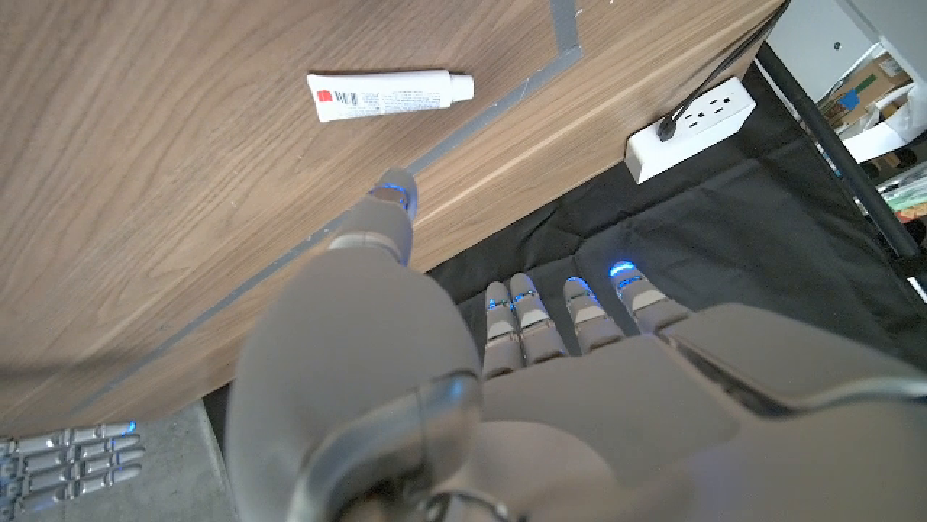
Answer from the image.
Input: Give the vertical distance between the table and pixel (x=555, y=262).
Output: ~3.0 in
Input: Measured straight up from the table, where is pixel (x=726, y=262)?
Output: ~7.7 in
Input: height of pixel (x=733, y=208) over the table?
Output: ~4.9 in
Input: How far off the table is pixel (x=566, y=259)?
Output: ~3.1 in
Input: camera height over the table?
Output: ~8.3 in
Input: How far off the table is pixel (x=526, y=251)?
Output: ~1.3 in
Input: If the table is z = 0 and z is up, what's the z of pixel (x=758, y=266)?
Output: ~8.6 in
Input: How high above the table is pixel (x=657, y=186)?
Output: ~1.5 in
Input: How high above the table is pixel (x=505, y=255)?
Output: ~0.7 in
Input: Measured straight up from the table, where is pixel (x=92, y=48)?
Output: ~0.0 in
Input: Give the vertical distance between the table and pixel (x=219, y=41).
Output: ~0.0 in
